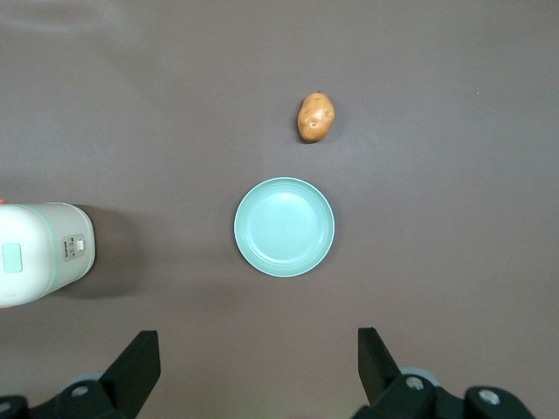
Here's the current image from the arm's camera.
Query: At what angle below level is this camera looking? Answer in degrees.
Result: 87°
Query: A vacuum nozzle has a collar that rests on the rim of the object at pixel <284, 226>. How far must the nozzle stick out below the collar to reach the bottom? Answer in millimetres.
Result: 13 mm
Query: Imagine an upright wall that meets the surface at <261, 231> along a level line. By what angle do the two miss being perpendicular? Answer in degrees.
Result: 1°
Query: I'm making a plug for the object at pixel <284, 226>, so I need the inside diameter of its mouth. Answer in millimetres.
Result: 183 mm
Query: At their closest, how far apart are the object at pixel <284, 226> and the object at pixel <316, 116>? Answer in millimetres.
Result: 75 mm
